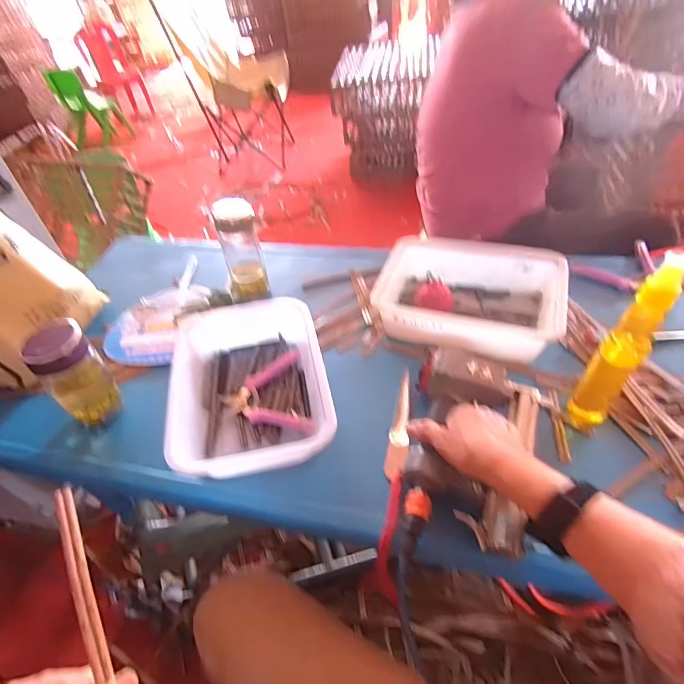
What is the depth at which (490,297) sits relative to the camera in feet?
2.413

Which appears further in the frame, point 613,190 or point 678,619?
point 613,190

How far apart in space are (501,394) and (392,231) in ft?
4.323

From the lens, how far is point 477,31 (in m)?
0.771

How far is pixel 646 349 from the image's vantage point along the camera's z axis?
18.05 inches

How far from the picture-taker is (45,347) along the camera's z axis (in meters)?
0.468

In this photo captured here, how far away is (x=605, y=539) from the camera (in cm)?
32.0

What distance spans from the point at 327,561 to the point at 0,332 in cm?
70.5

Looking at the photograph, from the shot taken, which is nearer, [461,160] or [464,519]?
[464,519]

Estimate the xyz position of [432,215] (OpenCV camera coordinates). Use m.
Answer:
(0.220, -0.313, 1.042)

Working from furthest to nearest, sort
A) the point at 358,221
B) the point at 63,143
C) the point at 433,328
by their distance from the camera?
the point at 358,221 → the point at 63,143 → the point at 433,328

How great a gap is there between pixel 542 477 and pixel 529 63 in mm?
742

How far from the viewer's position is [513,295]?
0.723 meters

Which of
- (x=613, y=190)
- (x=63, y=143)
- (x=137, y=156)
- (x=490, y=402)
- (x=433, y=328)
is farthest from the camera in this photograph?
(x=137, y=156)

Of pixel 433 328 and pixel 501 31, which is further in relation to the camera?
pixel 501 31

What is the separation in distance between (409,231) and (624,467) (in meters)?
1.342

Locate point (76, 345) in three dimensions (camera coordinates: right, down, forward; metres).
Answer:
(-0.340, 0.005, 0.494)

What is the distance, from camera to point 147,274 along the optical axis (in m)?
0.823

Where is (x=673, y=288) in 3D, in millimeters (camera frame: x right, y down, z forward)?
(307, -49, 407)

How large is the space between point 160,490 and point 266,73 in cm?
228.6

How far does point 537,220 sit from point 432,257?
1.248 ft

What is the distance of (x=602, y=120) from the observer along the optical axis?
29.76 inches

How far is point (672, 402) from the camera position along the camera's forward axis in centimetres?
55.4
